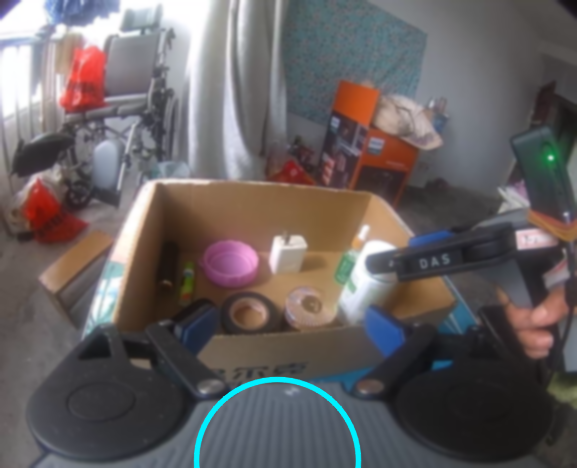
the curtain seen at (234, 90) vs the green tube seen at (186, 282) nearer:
green tube
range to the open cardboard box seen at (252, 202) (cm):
37
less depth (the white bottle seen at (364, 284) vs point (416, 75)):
white bottle seen at (364, 284)
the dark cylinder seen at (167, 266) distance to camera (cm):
33
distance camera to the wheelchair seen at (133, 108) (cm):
97
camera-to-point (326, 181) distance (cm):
179
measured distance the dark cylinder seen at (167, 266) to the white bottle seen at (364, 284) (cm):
25
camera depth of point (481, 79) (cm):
193
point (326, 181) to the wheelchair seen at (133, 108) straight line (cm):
128
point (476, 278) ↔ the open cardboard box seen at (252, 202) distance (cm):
162
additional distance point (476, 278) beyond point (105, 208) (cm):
20
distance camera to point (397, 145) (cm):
143
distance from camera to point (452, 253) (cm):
16
